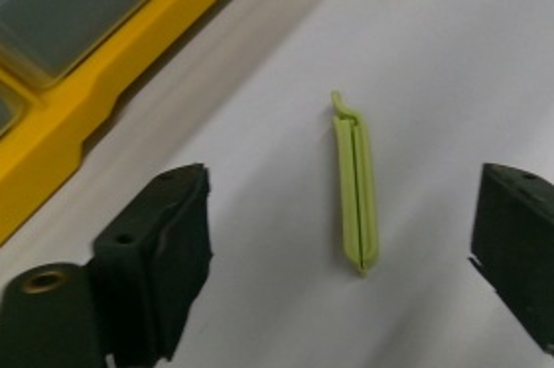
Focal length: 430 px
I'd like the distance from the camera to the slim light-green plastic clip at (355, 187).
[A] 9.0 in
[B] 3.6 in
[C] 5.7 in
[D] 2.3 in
[C] 5.7 in
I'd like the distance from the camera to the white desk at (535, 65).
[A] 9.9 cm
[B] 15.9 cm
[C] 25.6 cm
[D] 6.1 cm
[B] 15.9 cm
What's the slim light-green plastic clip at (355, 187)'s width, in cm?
1.2 cm.
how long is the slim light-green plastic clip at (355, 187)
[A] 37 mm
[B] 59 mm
[B] 59 mm
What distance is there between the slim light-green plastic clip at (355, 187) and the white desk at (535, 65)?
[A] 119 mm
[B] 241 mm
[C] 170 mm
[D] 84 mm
[D] 84 mm
